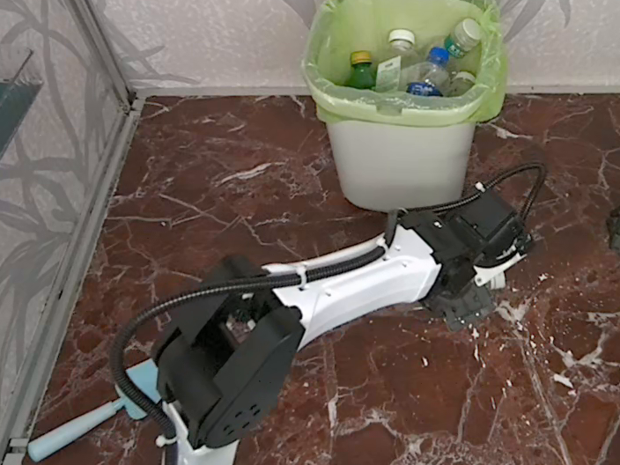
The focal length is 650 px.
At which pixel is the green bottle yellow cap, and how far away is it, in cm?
(364, 76), 103.2 cm
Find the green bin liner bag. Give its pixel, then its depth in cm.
(348, 16), 96.8 cm
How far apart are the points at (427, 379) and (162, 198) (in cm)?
53.3
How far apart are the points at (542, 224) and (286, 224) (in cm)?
41.6
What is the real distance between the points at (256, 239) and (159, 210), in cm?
17.9
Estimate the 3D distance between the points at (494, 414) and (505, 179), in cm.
33.6
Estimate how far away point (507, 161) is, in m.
1.141
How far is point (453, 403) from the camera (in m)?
0.867
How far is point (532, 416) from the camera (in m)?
0.858
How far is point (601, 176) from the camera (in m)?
1.117
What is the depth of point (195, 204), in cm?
108.0
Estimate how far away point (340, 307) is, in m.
0.551
